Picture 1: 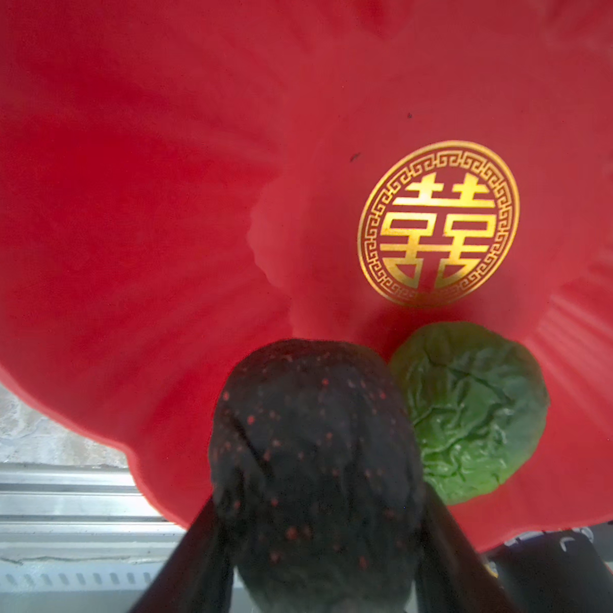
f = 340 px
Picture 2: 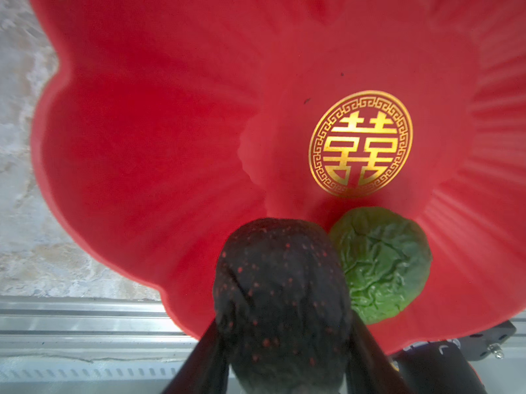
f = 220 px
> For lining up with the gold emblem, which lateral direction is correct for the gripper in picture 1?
right
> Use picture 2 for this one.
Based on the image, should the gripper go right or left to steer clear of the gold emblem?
left
